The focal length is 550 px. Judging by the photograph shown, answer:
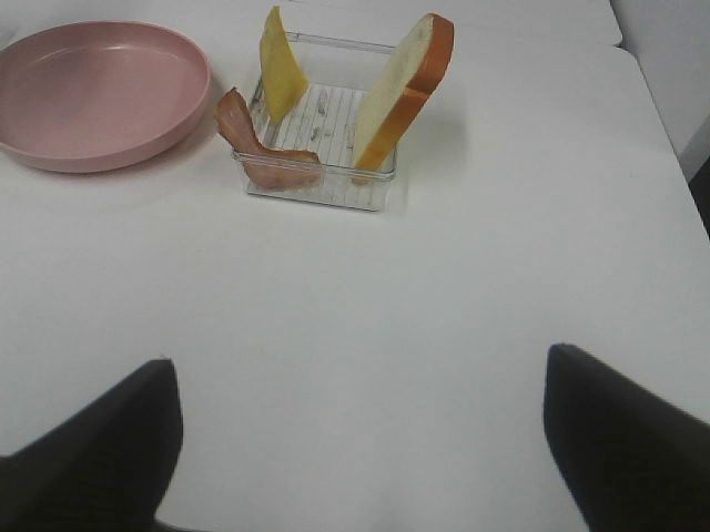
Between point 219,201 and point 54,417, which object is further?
point 219,201

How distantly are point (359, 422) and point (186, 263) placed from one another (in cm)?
18.0

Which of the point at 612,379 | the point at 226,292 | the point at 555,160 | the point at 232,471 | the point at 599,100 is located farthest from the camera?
the point at 599,100

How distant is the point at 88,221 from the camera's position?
17.52 inches

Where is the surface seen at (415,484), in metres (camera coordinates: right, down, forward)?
(0.036, 0.143, 0.334)

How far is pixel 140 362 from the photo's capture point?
37.2 centimetres

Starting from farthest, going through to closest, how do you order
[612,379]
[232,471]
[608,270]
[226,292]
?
[608,270], [226,292], [232,471], [612,379]

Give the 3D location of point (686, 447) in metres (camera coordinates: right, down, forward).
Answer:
(0.046, 0.028, 0.078)

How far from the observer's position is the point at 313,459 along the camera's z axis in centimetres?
34.0

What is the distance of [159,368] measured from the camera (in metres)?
0.111

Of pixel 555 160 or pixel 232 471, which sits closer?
pixel 232 471

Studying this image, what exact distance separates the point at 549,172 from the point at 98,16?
0.520 metres

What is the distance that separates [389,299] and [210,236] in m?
0.152

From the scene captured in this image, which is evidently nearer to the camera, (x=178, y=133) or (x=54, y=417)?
(x=54, y=417)

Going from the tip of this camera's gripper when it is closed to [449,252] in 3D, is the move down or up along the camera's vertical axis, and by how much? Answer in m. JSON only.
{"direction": "up", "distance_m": 0.027}

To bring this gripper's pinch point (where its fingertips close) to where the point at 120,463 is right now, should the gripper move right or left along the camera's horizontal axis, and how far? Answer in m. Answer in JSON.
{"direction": "left", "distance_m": 0.039}

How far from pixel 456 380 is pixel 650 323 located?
163 mm

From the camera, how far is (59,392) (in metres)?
0.355

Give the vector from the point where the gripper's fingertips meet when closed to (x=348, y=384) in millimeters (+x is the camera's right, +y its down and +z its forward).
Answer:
(-4, 61, 252)

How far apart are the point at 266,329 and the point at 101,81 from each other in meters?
0.326

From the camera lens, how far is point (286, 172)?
45.0 cm

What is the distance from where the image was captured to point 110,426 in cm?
8.9

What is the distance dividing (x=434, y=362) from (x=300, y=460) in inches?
4.40

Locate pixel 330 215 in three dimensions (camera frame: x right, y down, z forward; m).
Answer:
(-0.021, -0.026, 0.467)

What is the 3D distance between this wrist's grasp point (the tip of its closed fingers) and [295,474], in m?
0.240

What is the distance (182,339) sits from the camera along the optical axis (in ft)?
1.261

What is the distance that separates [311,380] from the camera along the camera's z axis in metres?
0.371
